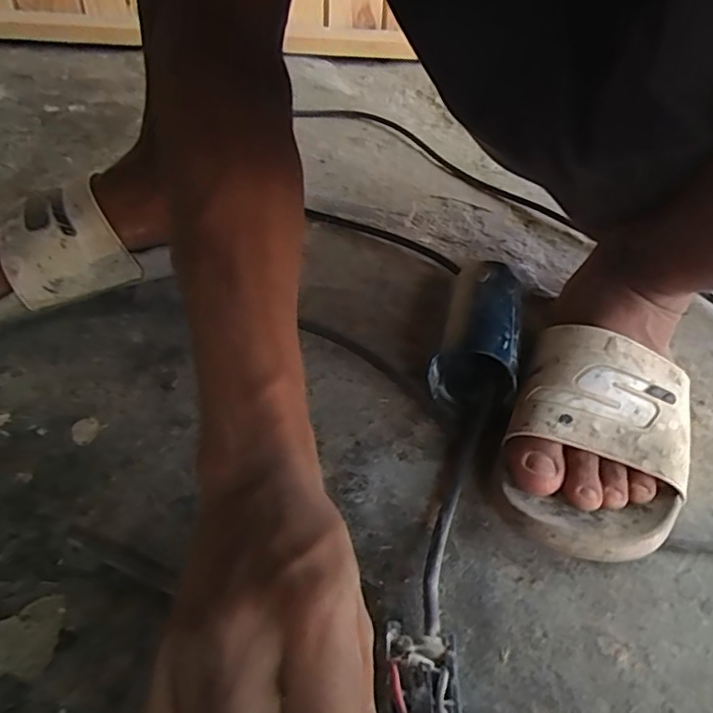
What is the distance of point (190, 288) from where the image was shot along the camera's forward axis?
272mm

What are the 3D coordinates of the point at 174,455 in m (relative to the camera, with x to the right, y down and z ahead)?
(-0.108, 0.059, 0.325)

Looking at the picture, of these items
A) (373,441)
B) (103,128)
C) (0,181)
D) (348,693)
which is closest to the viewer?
(348,693)

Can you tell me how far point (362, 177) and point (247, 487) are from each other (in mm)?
445

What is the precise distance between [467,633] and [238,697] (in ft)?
0.458

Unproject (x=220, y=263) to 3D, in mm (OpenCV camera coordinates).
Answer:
(-66, -45, 268)

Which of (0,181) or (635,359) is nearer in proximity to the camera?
(635,359)

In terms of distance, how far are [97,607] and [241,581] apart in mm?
123

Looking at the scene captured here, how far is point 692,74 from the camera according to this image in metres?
0.214

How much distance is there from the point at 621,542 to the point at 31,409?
353 millimetres

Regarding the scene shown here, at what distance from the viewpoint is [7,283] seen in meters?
0.384

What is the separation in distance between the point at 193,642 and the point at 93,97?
76.3cm

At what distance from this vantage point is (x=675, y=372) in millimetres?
334

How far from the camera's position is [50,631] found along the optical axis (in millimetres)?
257

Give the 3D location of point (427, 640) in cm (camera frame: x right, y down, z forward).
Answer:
(3.2, 12.9, 24.7)

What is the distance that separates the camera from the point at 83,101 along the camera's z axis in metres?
0.722

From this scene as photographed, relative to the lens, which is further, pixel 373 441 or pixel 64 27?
pixel 64 27

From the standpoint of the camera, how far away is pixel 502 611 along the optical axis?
0.905ft

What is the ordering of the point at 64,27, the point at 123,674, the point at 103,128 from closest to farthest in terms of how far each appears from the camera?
the point at 123,674
the point at 103,128
the point at 64,27

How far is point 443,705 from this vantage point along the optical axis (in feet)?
0.706

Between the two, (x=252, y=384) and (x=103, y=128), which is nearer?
(x=252, y=384)

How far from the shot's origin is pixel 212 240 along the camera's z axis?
27.0cm

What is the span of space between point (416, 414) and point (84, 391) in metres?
0.217
